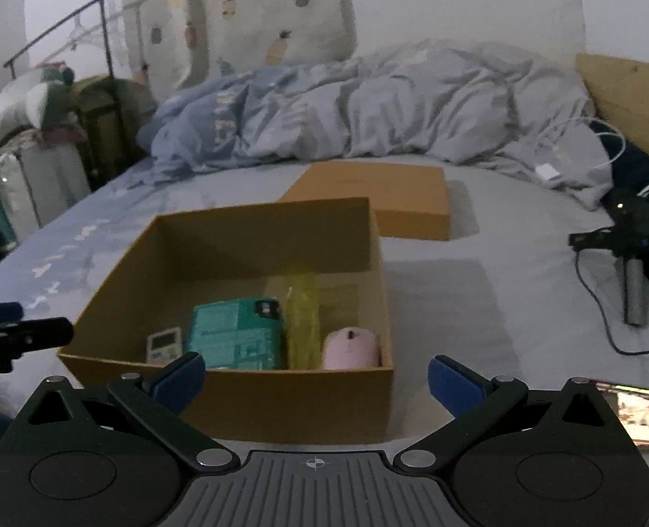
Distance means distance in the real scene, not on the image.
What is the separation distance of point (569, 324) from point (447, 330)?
16.0 cm

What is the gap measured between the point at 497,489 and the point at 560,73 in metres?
1.307

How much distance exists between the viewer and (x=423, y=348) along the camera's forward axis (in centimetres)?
34.4

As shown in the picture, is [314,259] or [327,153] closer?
[314,259]

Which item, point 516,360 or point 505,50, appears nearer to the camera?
point 516,360

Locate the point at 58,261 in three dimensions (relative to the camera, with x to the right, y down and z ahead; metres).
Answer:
(-0.589, -0.009, 0.606)

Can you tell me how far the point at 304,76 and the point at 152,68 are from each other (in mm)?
843

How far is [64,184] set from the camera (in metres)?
1.148

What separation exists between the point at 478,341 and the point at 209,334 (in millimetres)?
279

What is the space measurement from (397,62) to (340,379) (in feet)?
3.656

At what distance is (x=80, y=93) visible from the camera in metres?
1.163

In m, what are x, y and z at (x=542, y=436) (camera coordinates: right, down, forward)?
(0.046, 0.036, 0.055)

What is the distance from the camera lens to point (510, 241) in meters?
0.500

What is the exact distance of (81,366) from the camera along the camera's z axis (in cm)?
23.3

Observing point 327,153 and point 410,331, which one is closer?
point 410,331

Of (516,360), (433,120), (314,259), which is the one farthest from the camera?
(433,120)

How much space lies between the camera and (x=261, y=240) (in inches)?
17.29

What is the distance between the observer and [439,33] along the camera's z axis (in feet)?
3.506

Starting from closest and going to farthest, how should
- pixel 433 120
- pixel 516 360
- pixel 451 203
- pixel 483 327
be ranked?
pixel 516 360 → pixel 483 327 → pixel 451 203 → pixel 433 120

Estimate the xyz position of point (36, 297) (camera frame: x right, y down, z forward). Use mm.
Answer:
(-554, 61, 493)

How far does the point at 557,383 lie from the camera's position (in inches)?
10.79

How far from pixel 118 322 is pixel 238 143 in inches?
29.75

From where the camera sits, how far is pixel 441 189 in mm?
584
